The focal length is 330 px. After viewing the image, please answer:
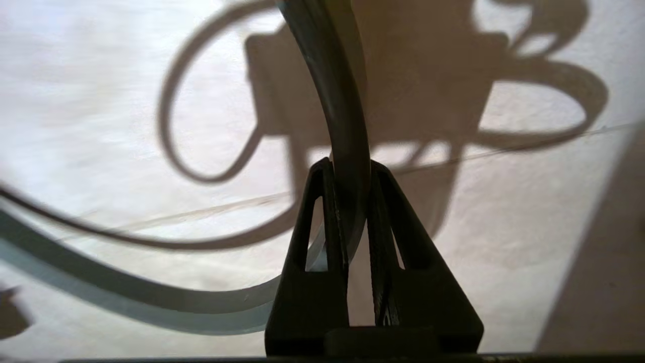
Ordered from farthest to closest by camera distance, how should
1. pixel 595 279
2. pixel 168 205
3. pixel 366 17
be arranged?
pixel 595 279 → pixel 168 205 → pixel 366 17

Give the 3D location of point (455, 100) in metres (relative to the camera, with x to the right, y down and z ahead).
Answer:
(0.073, -0.046, 0.178)

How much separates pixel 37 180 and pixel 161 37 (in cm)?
14.5

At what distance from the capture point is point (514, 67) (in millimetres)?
165

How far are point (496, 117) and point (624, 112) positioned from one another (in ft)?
0.245

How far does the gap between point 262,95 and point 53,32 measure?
9.8 centimetres

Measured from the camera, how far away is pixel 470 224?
25.5 cm

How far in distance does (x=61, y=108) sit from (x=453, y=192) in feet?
0.807

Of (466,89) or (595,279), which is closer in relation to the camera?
(466,89)

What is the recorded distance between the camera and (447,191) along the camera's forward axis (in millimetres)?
228

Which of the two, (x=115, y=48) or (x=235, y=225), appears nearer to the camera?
(x=115, y=48)

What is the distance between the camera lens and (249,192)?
22.8 centimetres

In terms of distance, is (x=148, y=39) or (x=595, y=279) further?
(x=595, y=279)

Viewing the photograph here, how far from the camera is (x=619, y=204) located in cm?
24.0

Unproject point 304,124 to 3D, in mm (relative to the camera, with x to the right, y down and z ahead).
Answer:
(-11, -34, 187)

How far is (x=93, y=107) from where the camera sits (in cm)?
17.7

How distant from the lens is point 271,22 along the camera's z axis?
149mm

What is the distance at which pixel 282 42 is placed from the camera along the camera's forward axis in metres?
0.155

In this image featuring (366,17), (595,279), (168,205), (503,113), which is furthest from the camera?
(595,279)

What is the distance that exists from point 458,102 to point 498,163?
6.0 centimetres

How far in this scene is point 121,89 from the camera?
17.0 cm

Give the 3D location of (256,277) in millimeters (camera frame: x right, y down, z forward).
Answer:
(-62, 88, 304)

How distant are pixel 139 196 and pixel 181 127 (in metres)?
0.075
